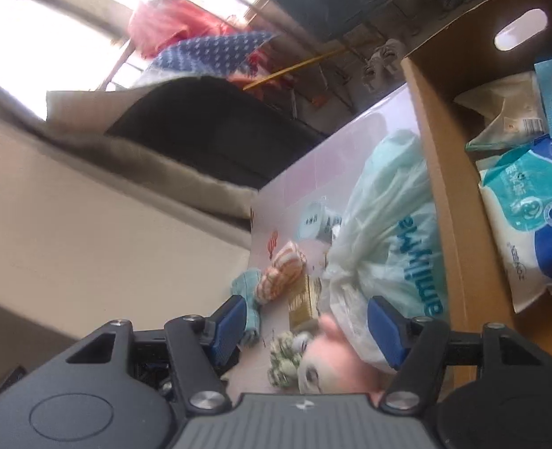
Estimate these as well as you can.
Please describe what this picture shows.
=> The picture shows a dark gripper above a light-coloured table holding a crumpled pale green plastic bag and several small items, with an open cardboard box of packages on the right.
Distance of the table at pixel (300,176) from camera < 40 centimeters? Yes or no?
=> No
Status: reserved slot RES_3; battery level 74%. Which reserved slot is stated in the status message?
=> The reserved slot is RES_3.
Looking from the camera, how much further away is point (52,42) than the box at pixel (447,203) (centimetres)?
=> 112.8
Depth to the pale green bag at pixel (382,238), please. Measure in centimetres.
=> 30.0
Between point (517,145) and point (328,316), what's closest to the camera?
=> point (517,145)
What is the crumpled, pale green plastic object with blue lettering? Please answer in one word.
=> Bag
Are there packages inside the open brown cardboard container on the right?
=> Yes, there are packages inside the cardboard container.
